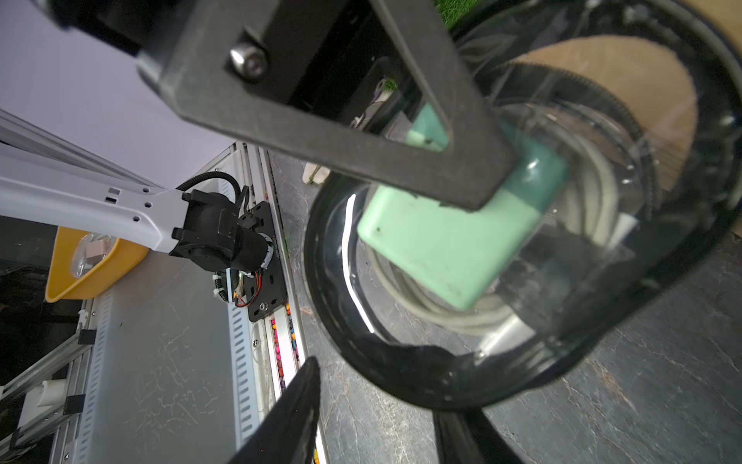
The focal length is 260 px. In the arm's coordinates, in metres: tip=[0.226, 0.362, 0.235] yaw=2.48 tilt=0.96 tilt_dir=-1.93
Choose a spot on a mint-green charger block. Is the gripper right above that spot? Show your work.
Mint-green charger block: pixel (441, 248)
Spot straight below the gripper: (453, 361)
Error right in the picture: about 0.032 m (measured parallel to the ground, though from here the point appears left of the landing spot)
Error up in the picture: about 0.030 m
Picture right, in the arm's axes = (cos(yaw), sin(yaw)) = (cos(2.48), sin(2.48)) = (-0.789, 0.614)
Picture up, in the arm's axes = (-sin(yaw), cos(yaw)) = (-0.614, -0.789)
Move = error right * picture right + error up * picture up = 0.032 * (-0.789, 0.614) + 0.030 * (-0.614, -0.789) = (-0.044, -0.004) m
Target = tip + move = (0.226, 0.362) + (-0.044, -0.004) = (0.182, 0.358) m
Distance to move = sqrt((-0.044)^2 + (-0.004)^2) = 0.044 m
Lined up (within 0.02 m)? 0.044 >= 0.02, so no
